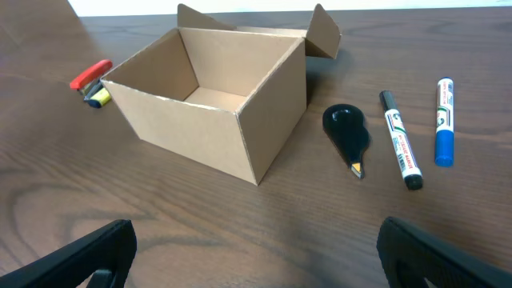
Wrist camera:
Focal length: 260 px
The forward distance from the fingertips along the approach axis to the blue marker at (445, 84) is 9.4in.
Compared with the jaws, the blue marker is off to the right.
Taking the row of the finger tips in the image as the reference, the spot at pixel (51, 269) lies below it.
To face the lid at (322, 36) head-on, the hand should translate 3.1in to the right and 2.3in up.
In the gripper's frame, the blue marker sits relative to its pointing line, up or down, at 0.3in up.
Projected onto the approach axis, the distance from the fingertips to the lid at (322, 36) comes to 10.0in.
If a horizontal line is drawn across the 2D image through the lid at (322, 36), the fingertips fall below it.
